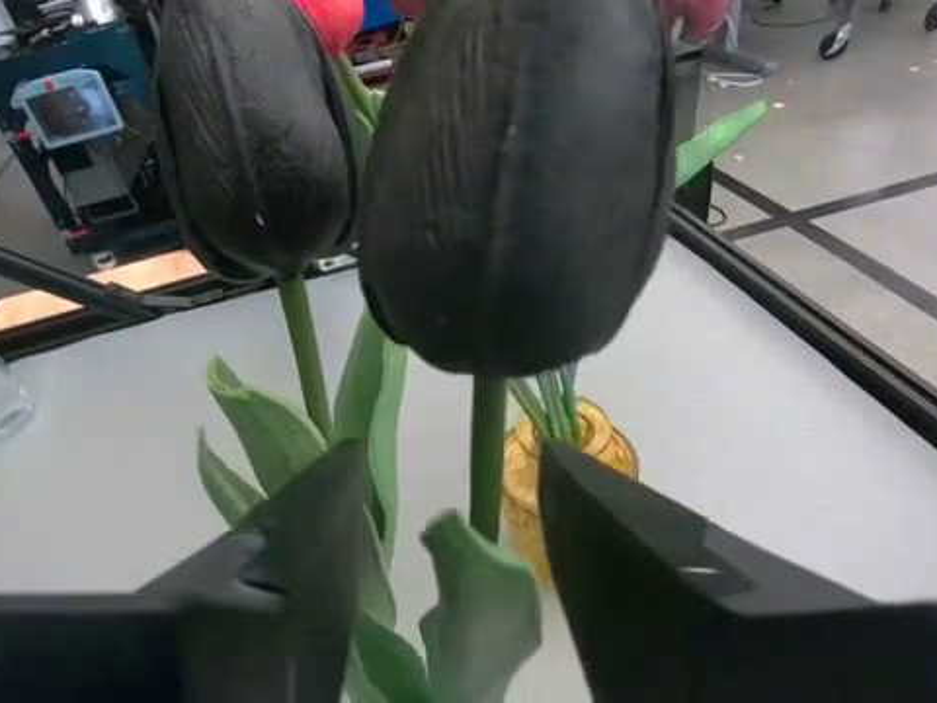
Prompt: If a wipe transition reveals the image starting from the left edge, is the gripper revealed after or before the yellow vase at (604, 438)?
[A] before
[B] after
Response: A

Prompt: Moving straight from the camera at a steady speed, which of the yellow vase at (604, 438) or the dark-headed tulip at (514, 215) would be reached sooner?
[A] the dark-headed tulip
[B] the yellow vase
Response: A

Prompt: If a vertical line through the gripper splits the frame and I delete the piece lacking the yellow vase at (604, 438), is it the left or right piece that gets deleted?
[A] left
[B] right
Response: A

